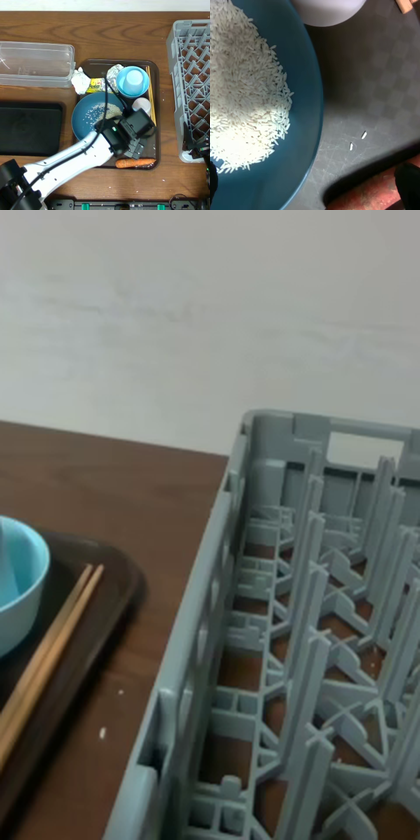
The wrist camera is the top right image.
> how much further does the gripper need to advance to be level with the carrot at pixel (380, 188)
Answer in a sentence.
In the pointing direction, the distance still to close between the jaws and the carrot at pixel (380, 188) is 3.4 cm.
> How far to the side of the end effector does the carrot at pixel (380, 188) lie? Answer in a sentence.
Laterally, the carrot at pixel (380, 188) lies away from the gripper tips by 5.9 cm right.
